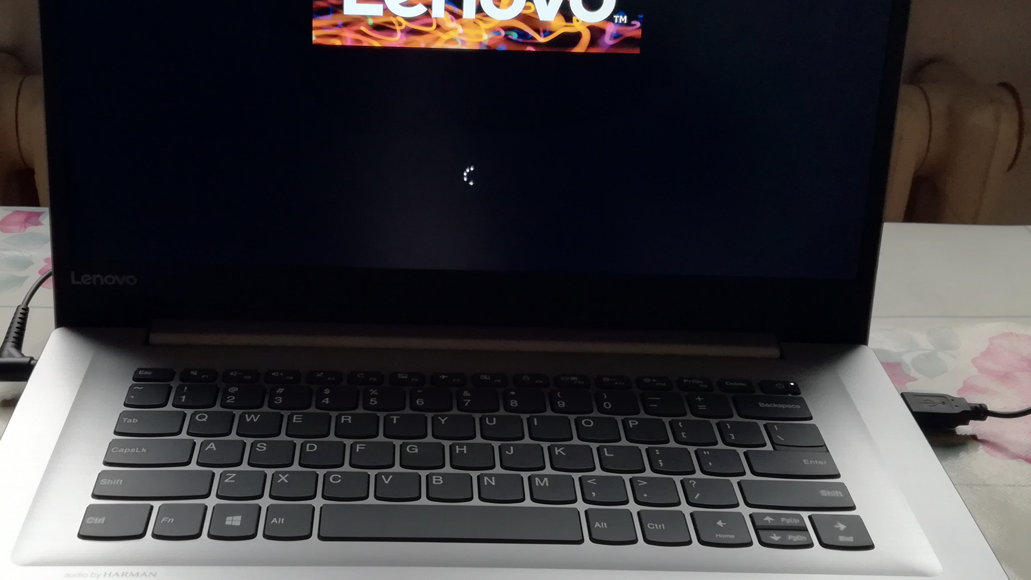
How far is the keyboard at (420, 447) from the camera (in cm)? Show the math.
Edges: (104, 452), (834, 462)
Actual span: about 27.8 cm
Apparent span = sqrt((834 - 104)^2 + (462 - 452)^2) = 730 px
Focal length: about 1230 px
Distance = focal length * actual span / apparent span = 1230 * 27.8 / 730 = 46.8 cm
